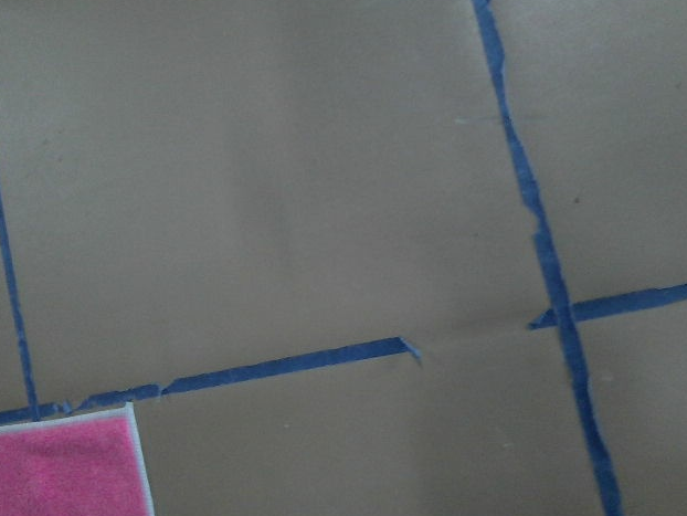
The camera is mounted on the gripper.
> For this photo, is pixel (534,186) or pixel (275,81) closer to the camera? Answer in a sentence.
That would be pixel (534,186).
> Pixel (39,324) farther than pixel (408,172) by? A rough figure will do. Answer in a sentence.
It's 10 cm deeper.
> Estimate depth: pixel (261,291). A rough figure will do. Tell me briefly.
Close to 34 cm.
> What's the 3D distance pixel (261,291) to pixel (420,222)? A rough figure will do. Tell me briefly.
11 cm
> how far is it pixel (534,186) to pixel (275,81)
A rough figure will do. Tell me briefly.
Straight line: 18 cm.
